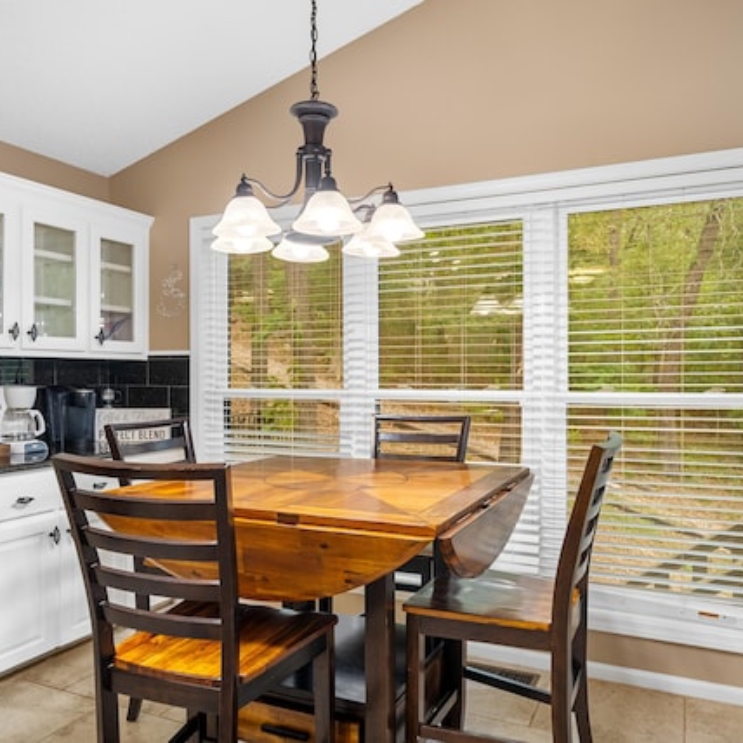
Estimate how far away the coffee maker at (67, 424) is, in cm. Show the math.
Edges: (68, 386), (68, 453)
Actual span ≈ 32.6 cm
Apparent span = 453 - 386 = 67 px
Focal length ≈ 740 px
Depth = focal length · actual span / apparent span = 740 · 32.6 / 67 = 360.1 cm
